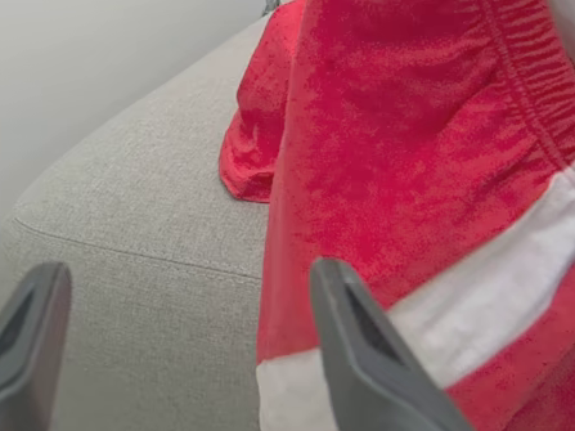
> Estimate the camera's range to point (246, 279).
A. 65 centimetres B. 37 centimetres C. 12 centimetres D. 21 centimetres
B
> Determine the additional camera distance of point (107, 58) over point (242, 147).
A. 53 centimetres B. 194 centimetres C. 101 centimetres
A
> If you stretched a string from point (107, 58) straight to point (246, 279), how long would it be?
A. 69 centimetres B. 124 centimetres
A
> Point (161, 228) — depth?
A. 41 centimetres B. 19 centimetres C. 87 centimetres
A
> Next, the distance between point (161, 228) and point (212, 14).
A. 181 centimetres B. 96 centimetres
B
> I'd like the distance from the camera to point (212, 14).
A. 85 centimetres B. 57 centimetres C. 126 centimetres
C
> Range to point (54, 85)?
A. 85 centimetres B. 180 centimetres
A
